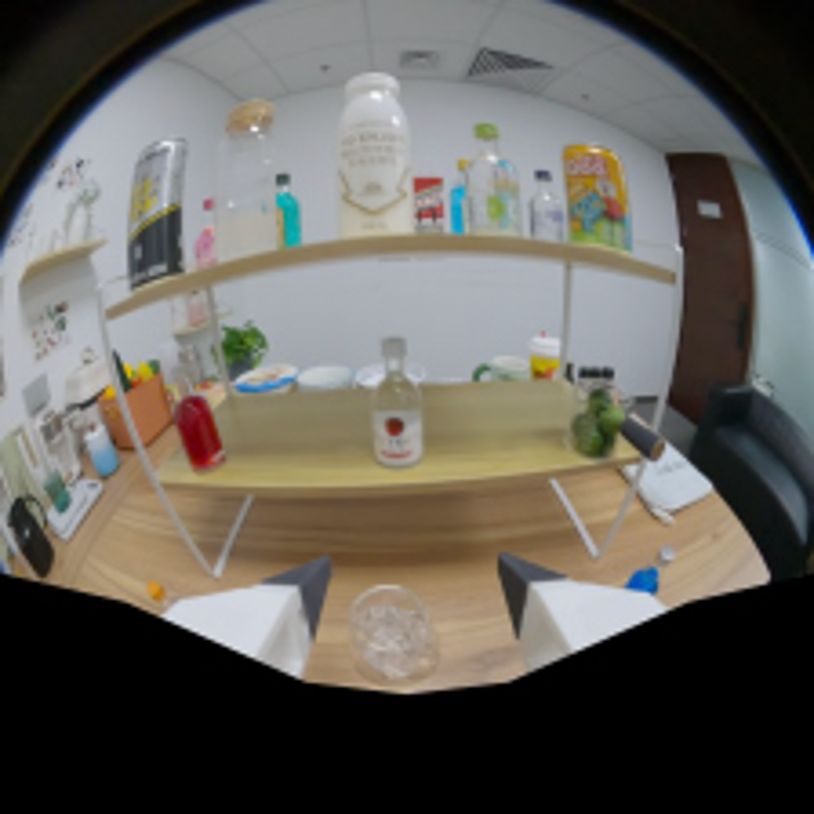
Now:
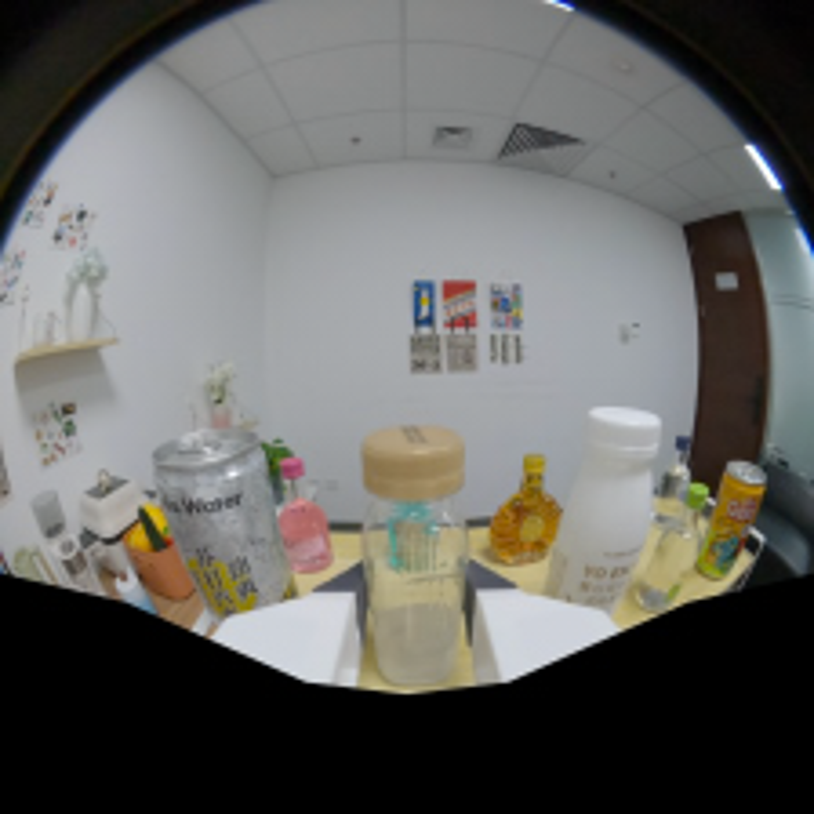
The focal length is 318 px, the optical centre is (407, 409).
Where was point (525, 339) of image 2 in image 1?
hidden
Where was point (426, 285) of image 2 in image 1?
hidden
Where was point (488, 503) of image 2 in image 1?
hidden
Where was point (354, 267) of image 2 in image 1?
[323, 170]
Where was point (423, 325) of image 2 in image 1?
hidden
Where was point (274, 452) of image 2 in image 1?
[244, 333]
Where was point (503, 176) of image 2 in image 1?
[472, 91]
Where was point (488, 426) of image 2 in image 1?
[458, 313]
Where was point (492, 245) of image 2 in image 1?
[459, 146]
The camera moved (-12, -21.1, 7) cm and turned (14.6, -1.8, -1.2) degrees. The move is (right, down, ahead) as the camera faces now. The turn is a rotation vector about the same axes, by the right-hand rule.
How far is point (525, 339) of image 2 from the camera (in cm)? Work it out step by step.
Same point in image 1: hidden, so can't triangulate
Depth by eye ~ 189.5 cm
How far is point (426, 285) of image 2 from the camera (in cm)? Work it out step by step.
Same point in image 1: hidden, so can't triangulate
Depth by eye ~ 183.6 cm
